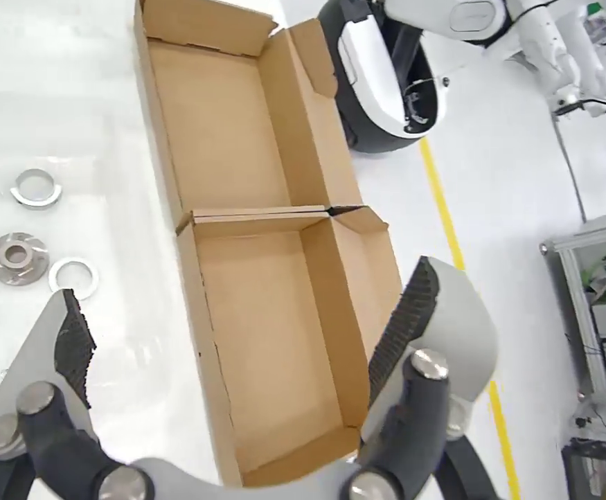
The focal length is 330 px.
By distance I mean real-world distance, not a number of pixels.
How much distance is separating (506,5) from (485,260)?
150.2 cm

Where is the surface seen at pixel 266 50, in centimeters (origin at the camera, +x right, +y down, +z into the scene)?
(-6.6, -33.6, 57.1)

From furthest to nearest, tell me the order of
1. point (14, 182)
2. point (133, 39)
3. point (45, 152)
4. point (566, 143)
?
point (566, 143) → point (133, 39) → point (45, 152) → point (14, 182)

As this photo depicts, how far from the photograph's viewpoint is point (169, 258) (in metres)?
0.405

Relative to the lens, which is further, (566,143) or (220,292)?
(566,143)

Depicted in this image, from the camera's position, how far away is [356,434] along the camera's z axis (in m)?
0.467

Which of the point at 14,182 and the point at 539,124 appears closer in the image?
the point at 14,182

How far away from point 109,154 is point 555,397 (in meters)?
3.082

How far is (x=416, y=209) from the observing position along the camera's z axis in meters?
2.018

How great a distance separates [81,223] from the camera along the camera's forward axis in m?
0.355

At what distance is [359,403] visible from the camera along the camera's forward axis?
0.483 m

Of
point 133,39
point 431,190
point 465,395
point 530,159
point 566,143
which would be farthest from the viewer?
point 566,143

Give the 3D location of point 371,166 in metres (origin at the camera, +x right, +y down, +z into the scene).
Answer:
(0.348, -0.449, 1.882)

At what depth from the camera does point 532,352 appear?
238.6 cm

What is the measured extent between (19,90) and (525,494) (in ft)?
9.330

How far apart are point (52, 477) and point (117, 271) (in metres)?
0.354

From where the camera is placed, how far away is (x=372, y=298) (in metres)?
0.670

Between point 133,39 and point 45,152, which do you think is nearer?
point 45,152

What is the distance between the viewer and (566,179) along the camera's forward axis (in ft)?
11.682

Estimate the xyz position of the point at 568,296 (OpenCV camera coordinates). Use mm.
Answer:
(2140, 380, 2915)

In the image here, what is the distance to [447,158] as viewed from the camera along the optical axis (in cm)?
233.8

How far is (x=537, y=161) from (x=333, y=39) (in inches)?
102.78

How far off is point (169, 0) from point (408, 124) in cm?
137.6
